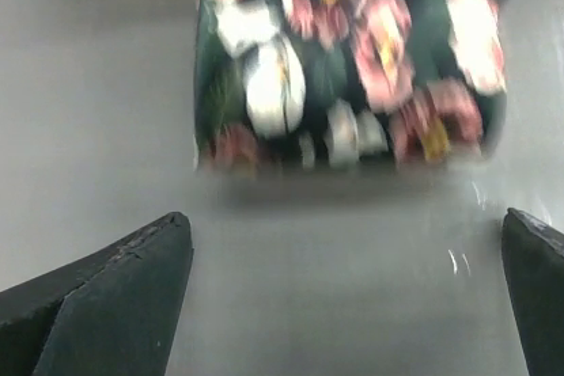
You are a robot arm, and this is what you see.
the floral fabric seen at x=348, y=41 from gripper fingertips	6.0 cm.
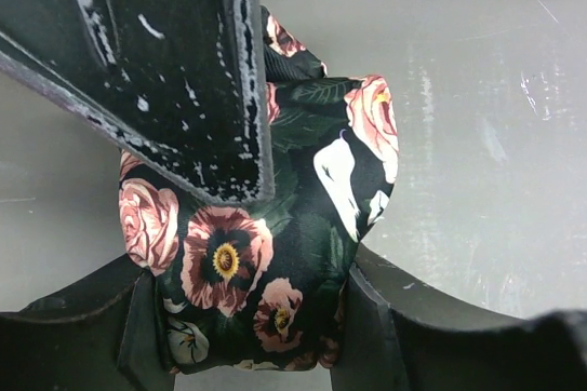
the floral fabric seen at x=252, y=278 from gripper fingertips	6.1 cm.
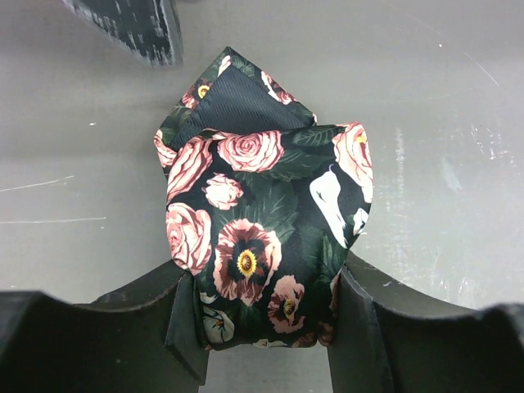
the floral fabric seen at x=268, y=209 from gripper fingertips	6.0 cm.
